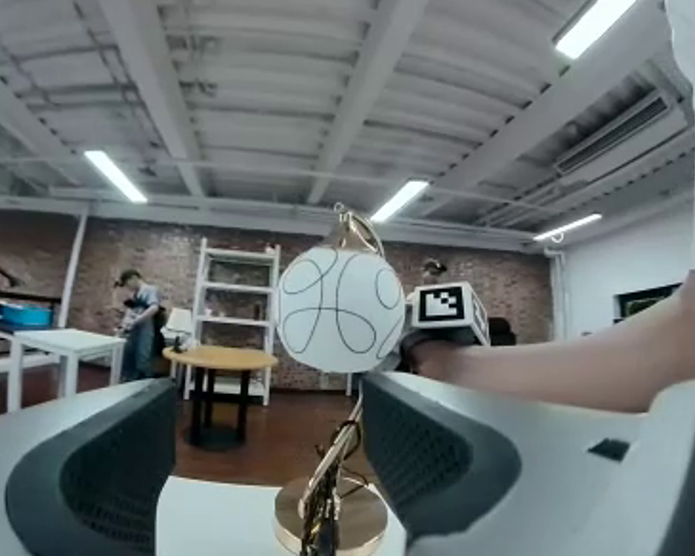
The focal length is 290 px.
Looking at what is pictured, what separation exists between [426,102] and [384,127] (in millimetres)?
517

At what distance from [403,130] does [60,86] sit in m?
3.566

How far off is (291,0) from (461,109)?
1.900 meters

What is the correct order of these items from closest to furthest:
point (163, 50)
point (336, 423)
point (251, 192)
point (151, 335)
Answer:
1. point (163, 50)
2. point (151, 335)
3. point (336, 423)
4. point (251, 192)

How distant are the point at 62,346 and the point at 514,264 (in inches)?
275.77

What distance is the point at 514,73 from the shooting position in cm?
203.6

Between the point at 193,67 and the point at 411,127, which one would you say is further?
the point at 411,127

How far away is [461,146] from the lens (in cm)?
318.6

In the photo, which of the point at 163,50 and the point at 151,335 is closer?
the point at 163,50

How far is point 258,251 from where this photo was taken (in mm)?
4249

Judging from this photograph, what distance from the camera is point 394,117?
103.75 inches

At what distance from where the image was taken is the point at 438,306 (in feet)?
1.194

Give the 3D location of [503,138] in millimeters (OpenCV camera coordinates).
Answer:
(1726, -1397, 2814)

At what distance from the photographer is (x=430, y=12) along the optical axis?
1482 millimetres

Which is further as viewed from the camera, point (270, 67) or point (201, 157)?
point (201, 157)

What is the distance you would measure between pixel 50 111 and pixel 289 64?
2717 millimetres

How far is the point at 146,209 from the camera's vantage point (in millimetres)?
3674

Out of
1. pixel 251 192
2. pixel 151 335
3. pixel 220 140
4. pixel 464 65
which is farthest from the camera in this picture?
pixel 251 192

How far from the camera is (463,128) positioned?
284.4cm

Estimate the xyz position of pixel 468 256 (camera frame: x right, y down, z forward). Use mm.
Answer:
(2282, -350, 5460)

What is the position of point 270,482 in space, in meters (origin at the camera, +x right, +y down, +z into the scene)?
(-0.451, 1.436, 1.779)

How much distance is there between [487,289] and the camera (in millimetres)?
5524

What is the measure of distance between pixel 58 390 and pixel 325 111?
418.5cm
